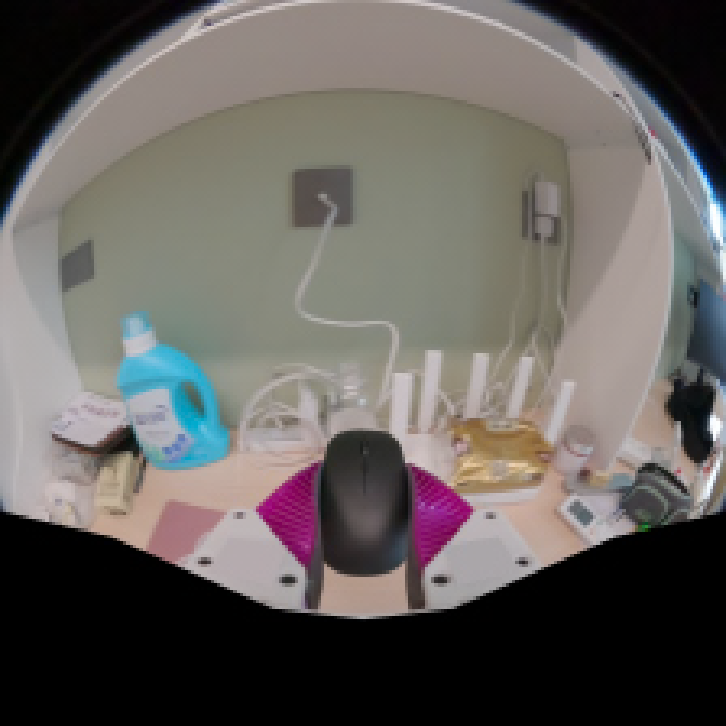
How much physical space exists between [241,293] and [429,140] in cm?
38.7

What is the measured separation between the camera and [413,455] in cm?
41.6

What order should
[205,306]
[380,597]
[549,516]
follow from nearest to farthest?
[380,597] < [549,516] < [205,306]

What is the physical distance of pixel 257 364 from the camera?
0.47m

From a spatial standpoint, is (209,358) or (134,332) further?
(209,358)

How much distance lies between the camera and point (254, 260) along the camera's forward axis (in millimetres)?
397

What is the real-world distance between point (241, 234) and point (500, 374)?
0.52 m

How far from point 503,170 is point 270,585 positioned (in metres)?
0.55

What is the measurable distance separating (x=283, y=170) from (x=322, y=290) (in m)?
0.20

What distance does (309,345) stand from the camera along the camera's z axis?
0.46 m

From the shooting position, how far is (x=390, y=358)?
48.0 cm

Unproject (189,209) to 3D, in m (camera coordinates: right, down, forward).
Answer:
(-0.284, -0.250, 0.346)

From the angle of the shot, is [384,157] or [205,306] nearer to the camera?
[384,157]

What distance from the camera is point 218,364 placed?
1.523 feet

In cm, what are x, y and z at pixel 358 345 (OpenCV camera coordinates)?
(-0.9, -2.8, 46.7)

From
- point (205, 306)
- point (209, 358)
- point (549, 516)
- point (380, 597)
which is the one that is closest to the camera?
point (380, 597)

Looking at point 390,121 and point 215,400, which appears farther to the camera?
point 215,400

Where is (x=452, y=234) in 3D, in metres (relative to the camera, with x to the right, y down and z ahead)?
(0.139, -0.200, 0.400)

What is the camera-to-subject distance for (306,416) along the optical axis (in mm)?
432

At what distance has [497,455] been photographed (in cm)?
33.3

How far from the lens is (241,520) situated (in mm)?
90

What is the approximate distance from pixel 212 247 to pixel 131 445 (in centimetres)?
42.3

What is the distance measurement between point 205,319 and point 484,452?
47.8cm
